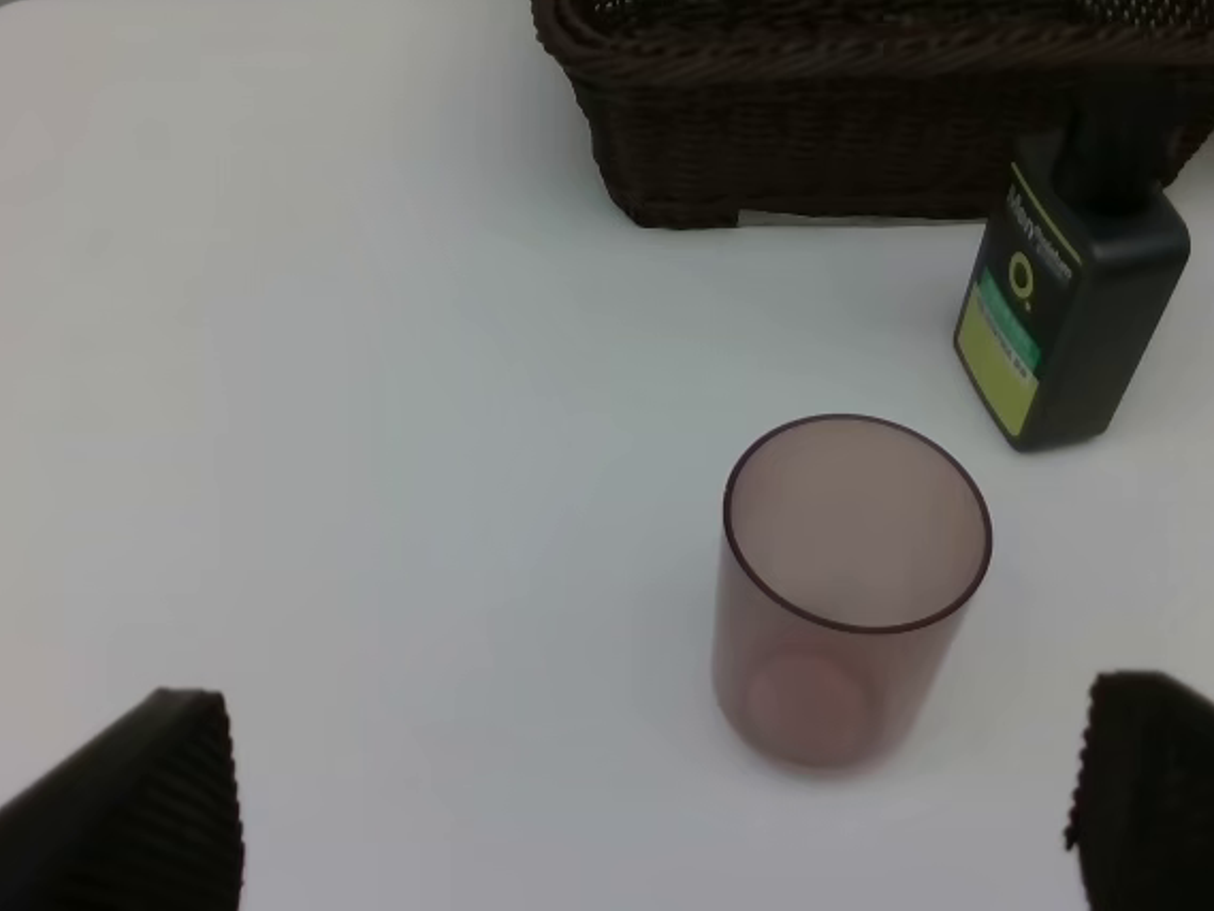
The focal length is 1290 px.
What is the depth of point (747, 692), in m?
0.360
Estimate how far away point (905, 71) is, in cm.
46.0
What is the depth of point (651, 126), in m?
0.480
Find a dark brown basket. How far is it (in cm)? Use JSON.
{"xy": [773, 48], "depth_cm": 45.2}
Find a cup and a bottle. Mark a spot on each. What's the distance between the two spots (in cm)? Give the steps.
Cup: at (858, 536), depth: about 38.1 cm
Bottle: at (1082, 259), depth: about 39.3 cm
Offset across the image: about 10.8 cm
Depth offset = 39.3 - 38.1 = 1.2 cm
Distance = sqrt(offset across the image^2 + depth offset^2) = sqrt(10.8^2 + 1.2^2) = 10.9 cm
